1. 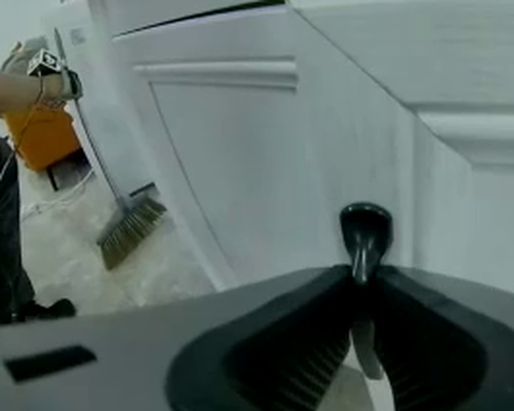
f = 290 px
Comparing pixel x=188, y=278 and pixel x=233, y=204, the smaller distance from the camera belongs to pixel x=233, y=204.
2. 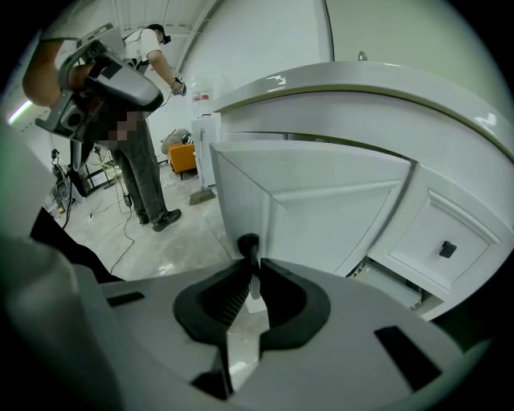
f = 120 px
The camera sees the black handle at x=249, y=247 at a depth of 0.108 meters.
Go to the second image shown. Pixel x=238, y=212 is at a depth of 0.101 meters.
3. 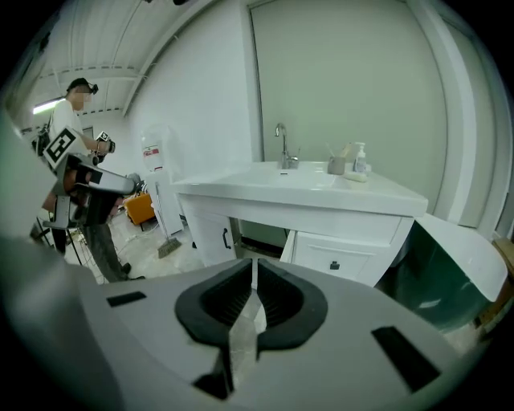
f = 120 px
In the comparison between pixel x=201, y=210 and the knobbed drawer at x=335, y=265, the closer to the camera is the knobbed drawer at x=335, y=265.
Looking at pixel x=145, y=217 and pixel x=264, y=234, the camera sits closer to pixel x=264, y=234.
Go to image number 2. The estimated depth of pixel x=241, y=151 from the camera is 0.081 meters.
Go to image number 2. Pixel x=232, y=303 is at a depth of 0.078 meters.
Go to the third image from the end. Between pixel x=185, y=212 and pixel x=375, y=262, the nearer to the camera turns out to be pixel x=375, y=262.
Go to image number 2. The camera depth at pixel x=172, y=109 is 2.566 meters.
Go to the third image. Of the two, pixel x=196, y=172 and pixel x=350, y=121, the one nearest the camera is pixel x=350, y=121.
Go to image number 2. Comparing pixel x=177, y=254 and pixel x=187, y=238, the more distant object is pixel x=187, y=238.
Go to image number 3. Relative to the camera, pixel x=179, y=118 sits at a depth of 1.067 meters.
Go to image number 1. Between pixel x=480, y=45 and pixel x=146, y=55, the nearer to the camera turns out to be pixel x=480, y=45.
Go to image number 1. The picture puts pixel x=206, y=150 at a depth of 0.290 meters.
